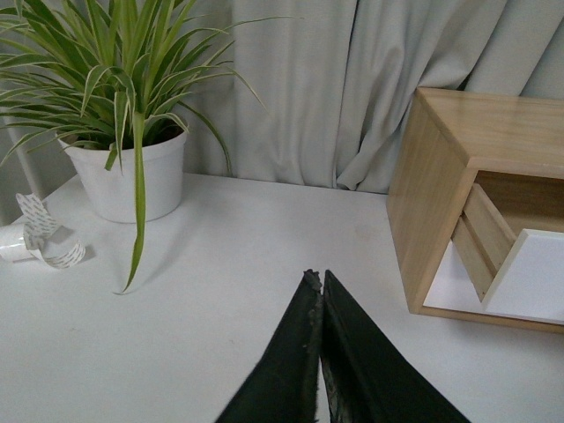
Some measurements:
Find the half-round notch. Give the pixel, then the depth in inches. I'd need a view that shows the half-round notch, and this one doesn't.
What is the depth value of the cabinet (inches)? It's 14.5 inches away.
